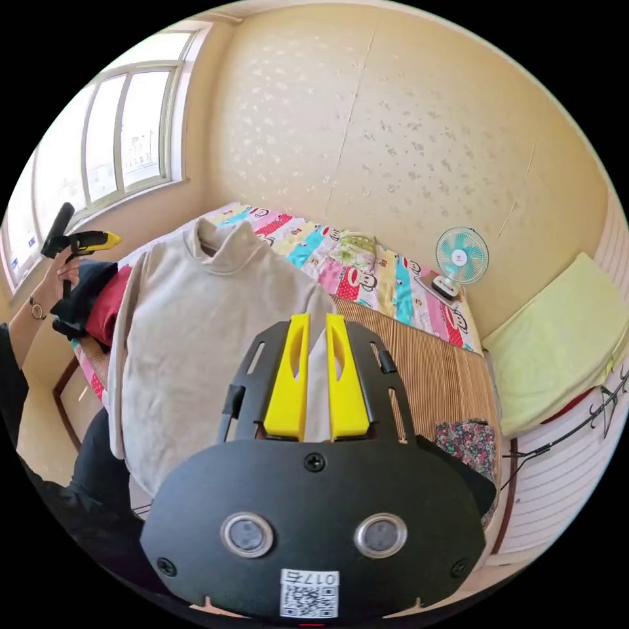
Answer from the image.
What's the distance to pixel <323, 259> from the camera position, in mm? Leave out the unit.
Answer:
1202
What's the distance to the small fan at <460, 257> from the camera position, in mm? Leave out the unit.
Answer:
1032
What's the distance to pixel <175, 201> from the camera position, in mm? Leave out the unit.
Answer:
1308
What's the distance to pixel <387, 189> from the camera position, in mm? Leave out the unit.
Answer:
1180
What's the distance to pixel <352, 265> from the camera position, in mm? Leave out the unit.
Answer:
1208
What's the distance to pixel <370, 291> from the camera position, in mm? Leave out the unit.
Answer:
1081
